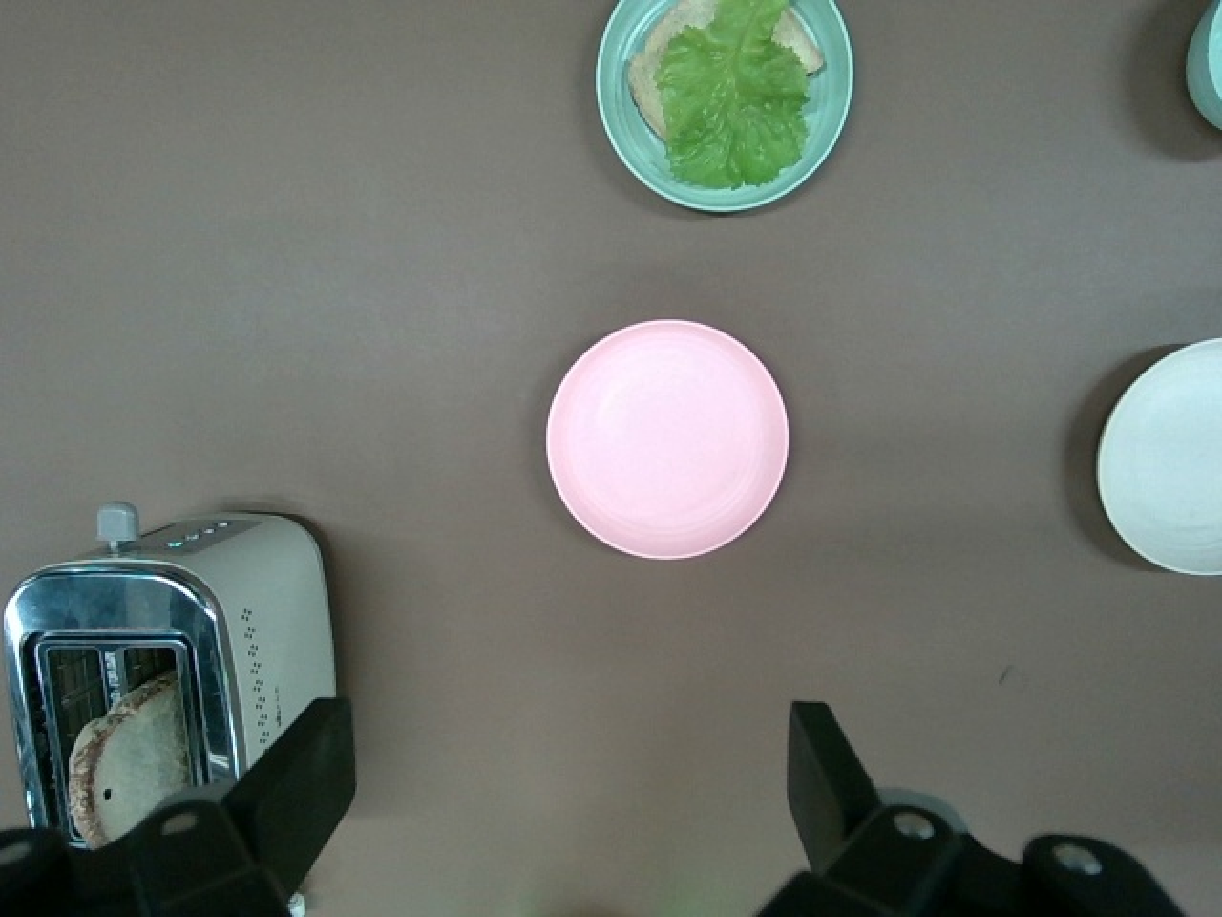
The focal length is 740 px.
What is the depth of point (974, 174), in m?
0.596
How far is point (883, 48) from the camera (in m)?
0.584
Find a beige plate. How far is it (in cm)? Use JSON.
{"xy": [1169, 457], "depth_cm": 61.1}
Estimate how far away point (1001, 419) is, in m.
0.625
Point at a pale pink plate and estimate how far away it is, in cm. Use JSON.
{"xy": [667, 436], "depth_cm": 63.0}
